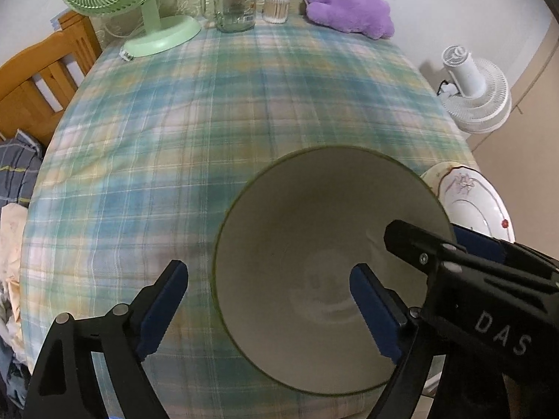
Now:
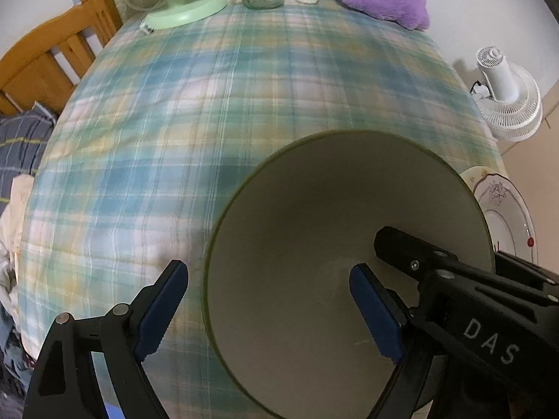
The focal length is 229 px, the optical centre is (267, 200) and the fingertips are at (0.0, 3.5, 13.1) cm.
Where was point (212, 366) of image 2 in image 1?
[220, 367]
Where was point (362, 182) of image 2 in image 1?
[332, 189]
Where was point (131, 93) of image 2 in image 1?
[118, 121]
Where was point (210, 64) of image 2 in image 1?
[190, 91]
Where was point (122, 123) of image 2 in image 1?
[112, 150]
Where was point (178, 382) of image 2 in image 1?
[188, 387]
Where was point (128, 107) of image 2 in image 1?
[117, 135]
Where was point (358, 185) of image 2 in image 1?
[329, 192]
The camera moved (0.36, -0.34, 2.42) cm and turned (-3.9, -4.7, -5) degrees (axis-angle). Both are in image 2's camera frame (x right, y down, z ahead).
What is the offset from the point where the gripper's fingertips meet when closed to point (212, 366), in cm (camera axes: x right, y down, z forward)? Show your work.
Match in image 1: (220, 367)
Lens distortion: large, but it mostly cancels out here
With the camera's turn undone = (220, 367) rotated by (3.9, 4.7, 5) degrees = (228, 338)
Shift in y = 338 − 366 = -28 px
Pixels from centre = 338 − 200 = 138 px
Depth = (focal length × move down − pixels from centre × move ahead) / shift = (229 × (-0.34) − 138 × 2.42) / (-28) = (-77.86 − 333.96) / (-28) = -411.82 / (-28) = 14.7 cm
Right of the camera ≈ -4.5 cm
Down from the camera ≈ 13.6 cm
From the fingertips = (right, down, depth) − fingertips = (-4.5, 13.6, 14.7) − (0.0, 3.5, 13.1) = (-4.5, 10.1, 1.6) cm
Between the fingers? no
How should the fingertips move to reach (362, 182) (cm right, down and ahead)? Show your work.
Match in image 1: (332, 189)
Lens distortion: small
With the camera's turn undone = (332, 189) rotated by (3.9, 4.7, 5) degrees = (355, 180)
Shift in x = 355 − 362 = -7 px, too small to triangulate
Depth ≈ 11.2 cm
Right of the camera ≈ 4.9 cm
Down from the camera ≈ -0.9 cm
From the fingertips = (right, down, depth) − fingertips = (4.9, -0.9, 11.2) − (0.0, 3.5, 13.1) = (4.9, -4.4, -1.9) cm
Between the fingers? no
